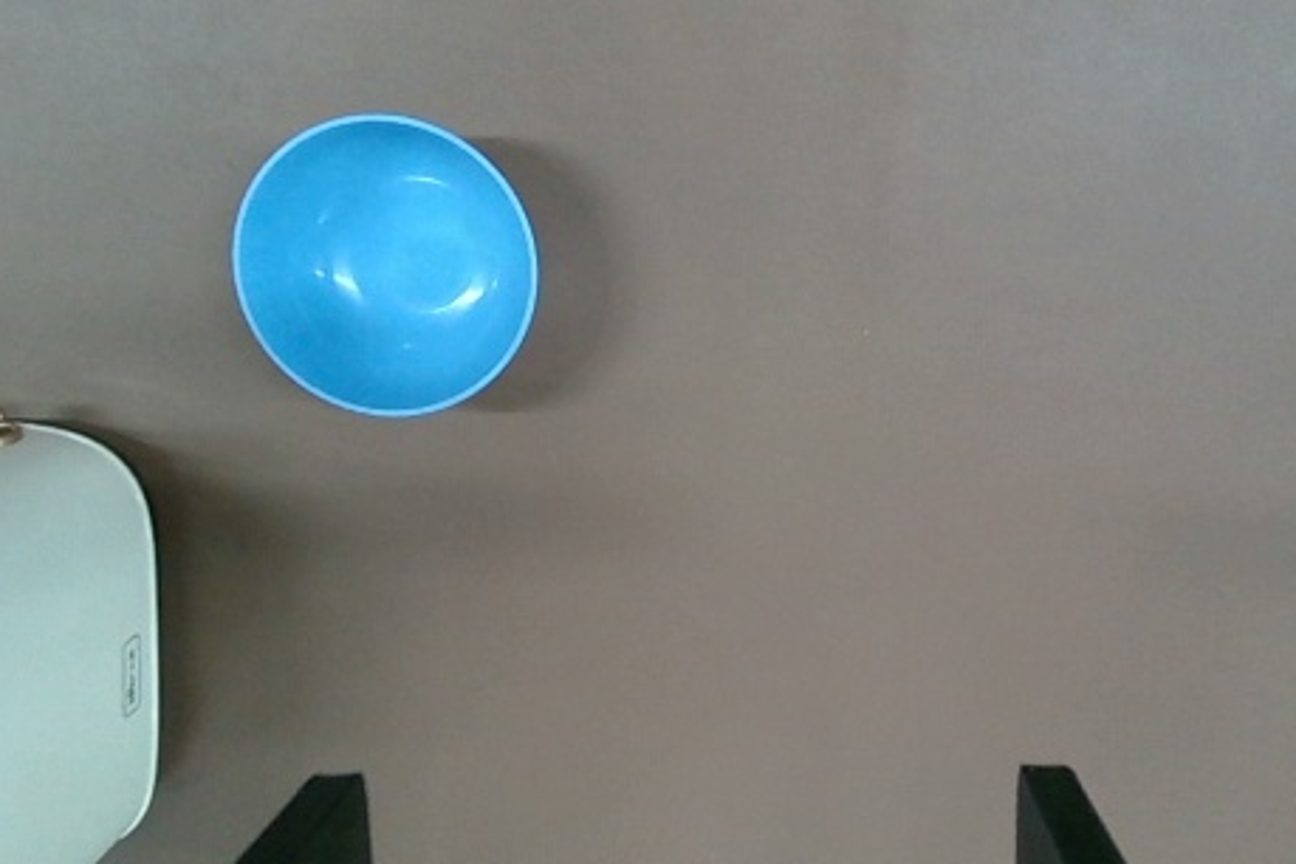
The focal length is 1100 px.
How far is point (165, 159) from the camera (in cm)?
52.5
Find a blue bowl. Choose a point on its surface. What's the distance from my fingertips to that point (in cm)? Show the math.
Where the fingertips would meet: pixel (699, 790), depth: about 16.4 cm
Blue bowl: pixel (385, 264), depth: about 52.7 cm
Ahead = object depth - fingertip depth = 52.7 - 16.4 = 36.3 cm
Right of the fingertips: about -17.4 cm
Down from the fingertips: about -11.7 cm
Total distance = sqrt(ahead^2 + right^2 + down^2) = sqrt(36.3^2 + (-17.4)^2 + (-11.7)^2) = 41.9 cm
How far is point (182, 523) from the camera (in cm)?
56.2
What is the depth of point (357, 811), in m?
0.147
